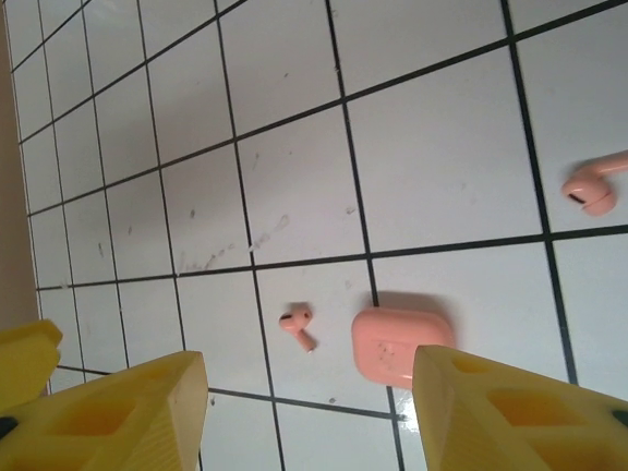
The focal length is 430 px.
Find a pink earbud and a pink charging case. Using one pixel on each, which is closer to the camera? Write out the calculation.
Pink earbud: pixel (588, 188), depth: about 18.7 cm
Pink charging case: pixel (387, 335), depth: about 24.2 cm
Comparison: 18.7 < 24.2
Closer: pink earbud
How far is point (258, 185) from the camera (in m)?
0.322
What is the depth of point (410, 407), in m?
0.257
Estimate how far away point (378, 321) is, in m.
0.248
